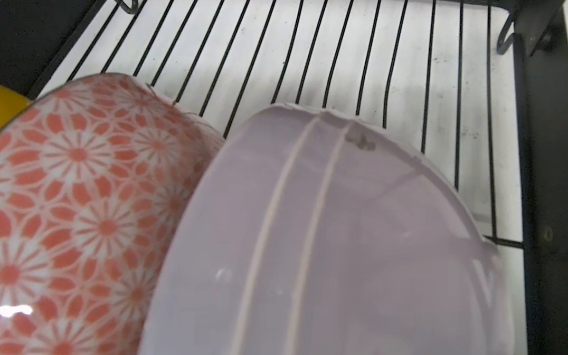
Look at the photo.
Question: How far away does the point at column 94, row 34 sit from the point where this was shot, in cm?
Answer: 25.9

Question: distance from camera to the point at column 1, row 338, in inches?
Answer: 3.4

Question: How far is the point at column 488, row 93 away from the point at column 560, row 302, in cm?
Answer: 12.6

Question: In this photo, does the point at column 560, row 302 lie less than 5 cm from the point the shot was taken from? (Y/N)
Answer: N

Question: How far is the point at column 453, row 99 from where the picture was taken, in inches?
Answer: 8.1

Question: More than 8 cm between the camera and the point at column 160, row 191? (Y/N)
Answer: Y

